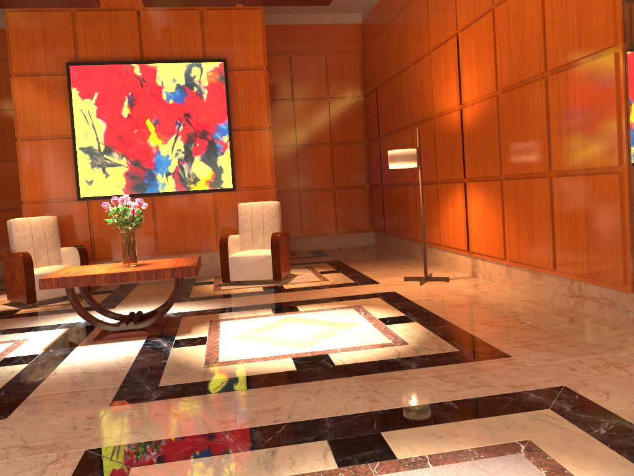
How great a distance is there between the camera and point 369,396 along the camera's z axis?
279 centimetres

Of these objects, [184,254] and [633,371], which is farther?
[184,254]

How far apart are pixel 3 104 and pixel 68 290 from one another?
19.8 ft

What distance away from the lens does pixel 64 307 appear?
19.0 feet

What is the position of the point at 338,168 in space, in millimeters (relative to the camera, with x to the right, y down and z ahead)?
(382, -853, 9815)

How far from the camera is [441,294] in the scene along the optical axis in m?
5.24

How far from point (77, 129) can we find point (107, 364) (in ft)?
13.9

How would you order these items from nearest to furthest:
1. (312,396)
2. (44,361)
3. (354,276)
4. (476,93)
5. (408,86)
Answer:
(312,396) → (44,361) → (476,93) → (354,276) → (408,86)

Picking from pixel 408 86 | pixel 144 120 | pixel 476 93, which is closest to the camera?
pixel 476 93

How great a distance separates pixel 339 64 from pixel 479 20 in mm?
4558

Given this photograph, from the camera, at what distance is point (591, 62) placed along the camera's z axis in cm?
385

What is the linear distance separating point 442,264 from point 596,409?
177 inches

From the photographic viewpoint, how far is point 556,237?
441cm

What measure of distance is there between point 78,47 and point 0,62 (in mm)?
2824

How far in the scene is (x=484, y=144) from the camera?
5.51 m

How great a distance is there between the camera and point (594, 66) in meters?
3.82

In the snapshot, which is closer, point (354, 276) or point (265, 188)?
point (354, 276)

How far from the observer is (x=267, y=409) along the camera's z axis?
270cm

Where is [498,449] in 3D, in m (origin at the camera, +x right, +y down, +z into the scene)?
(0.71, 0.92, 2.16)

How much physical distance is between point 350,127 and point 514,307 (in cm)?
589

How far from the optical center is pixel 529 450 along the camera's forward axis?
2133 mm

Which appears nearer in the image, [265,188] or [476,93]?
[476,93]

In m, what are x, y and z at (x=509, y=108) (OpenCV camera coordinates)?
(1.75, -0.98, 4.99)
